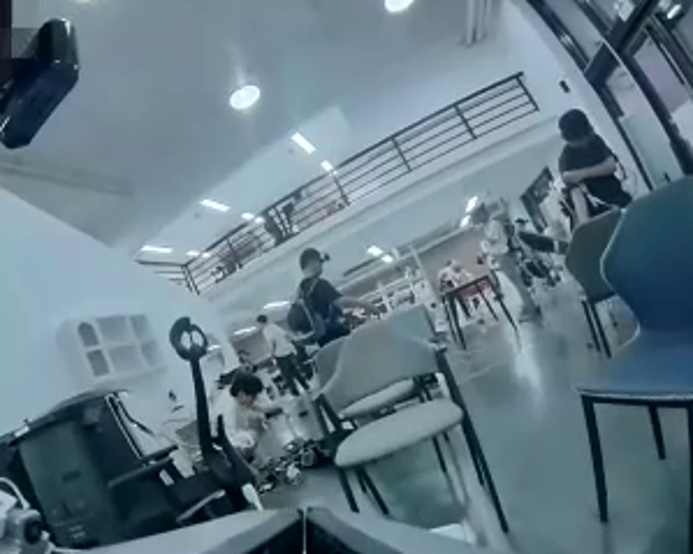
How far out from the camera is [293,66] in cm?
573.1

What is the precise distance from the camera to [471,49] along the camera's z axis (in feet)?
19.736

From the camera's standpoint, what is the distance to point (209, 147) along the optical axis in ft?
20.786

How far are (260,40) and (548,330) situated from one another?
5725mm

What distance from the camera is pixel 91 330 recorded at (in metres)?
2.760

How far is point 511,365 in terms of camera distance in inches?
109.02

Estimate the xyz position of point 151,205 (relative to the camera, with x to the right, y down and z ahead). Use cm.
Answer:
(-394.8, -159.2, 661.2)

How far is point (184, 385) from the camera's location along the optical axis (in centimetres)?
352.7

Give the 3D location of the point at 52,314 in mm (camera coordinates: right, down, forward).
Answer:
(-2725, 247, 2604)

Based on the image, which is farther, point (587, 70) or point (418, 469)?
point (587, 70)

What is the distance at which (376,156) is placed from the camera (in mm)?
6356

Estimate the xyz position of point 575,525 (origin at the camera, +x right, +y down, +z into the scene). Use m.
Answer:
(0.715, 0.705, 0.793)

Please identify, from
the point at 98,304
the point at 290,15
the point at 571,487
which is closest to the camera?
the point at 571,487

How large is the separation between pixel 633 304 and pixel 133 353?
150.79 inches

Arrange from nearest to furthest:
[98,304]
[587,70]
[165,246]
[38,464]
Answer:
[38,464]
[98,304]
[587,70]
[165,246]

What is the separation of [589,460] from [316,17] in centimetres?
641.7

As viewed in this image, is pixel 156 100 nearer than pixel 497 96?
Yes

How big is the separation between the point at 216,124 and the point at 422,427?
6515 millimetres

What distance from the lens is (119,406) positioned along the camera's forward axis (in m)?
1.599

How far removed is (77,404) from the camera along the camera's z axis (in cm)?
137.1

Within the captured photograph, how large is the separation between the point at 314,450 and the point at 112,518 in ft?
4.540

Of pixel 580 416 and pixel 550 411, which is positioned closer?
pixel 580 416

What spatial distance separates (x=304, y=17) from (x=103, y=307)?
5153 mm
